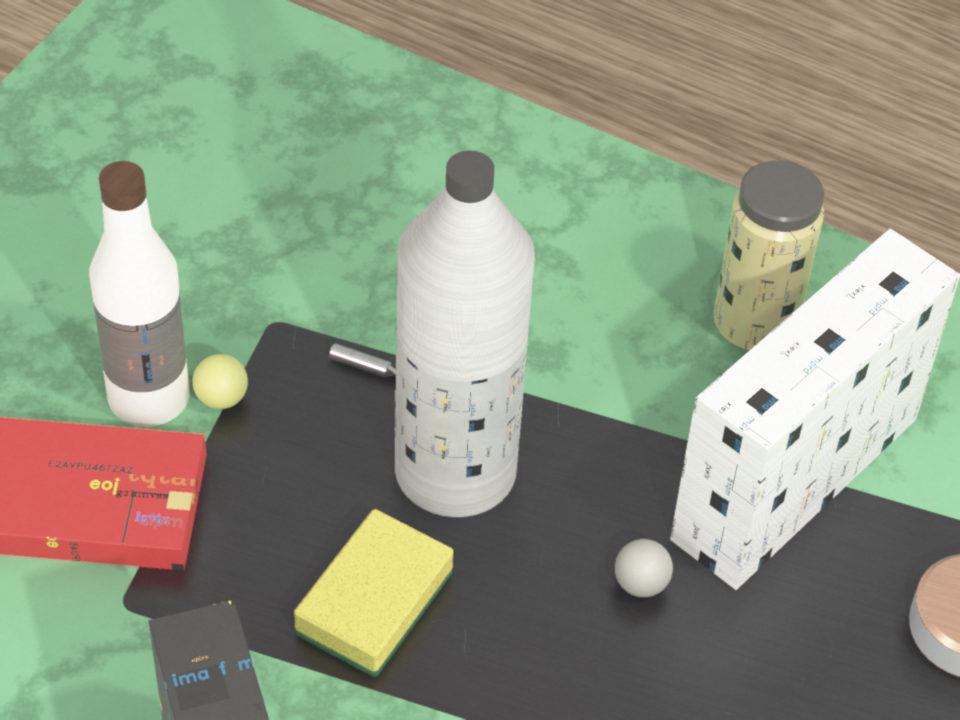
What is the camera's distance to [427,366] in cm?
148.8

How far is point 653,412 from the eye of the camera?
1.676 m

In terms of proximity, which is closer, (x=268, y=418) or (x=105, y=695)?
(x=105, y=695)

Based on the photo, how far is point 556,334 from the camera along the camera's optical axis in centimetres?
172.0

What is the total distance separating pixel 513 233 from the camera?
56.42 inches

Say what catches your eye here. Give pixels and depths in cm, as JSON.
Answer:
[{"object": "bottle", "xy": [137, 305], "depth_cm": 154.6}, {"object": "jar", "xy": [768, 250], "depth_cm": 162.3}]

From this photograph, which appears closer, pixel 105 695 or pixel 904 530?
pixel 105 695

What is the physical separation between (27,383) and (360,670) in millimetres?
348

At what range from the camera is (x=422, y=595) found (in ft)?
5.044

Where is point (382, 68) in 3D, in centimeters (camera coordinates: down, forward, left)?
(-24.3, 189.5, 8.1)

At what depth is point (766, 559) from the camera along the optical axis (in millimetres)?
1593

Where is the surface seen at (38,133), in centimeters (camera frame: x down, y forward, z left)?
(-18.3, 183.3, 35.7)

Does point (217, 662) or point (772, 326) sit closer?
point (217, 662)

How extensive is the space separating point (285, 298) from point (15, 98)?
0.311 meters

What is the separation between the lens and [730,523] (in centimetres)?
153.5

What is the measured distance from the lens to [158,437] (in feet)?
5.288

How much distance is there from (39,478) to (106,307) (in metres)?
0.133

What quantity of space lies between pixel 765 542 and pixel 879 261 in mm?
209
